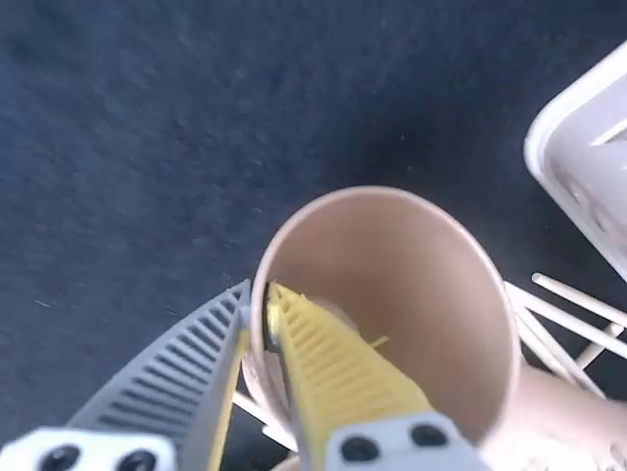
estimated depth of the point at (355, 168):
16 centimeters.
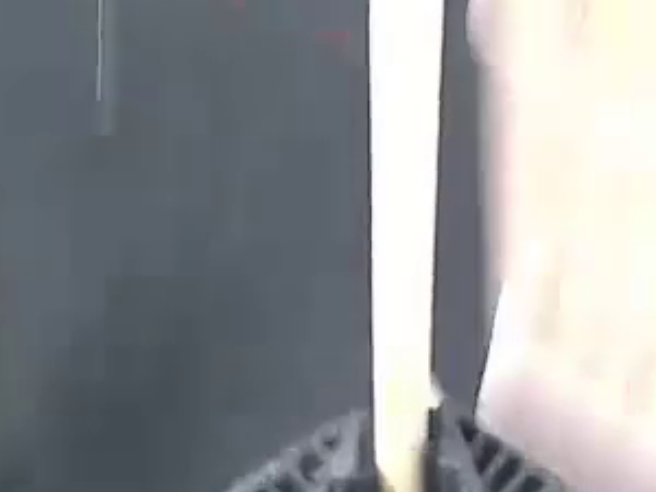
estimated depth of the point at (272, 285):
32 centimeters.
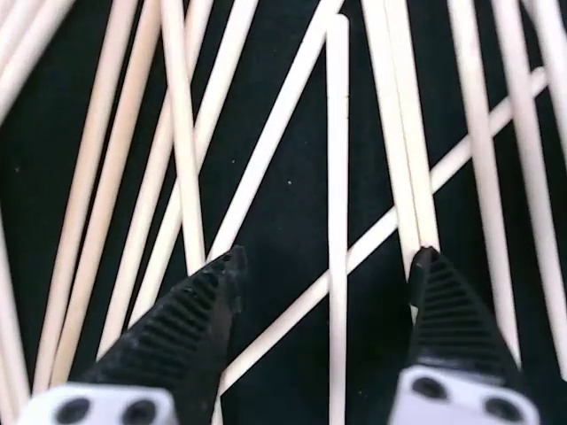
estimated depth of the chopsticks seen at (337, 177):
13 centimeters.
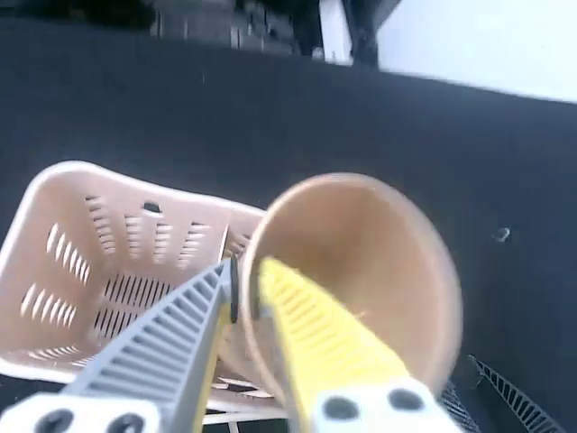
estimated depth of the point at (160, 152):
34 centimeters.
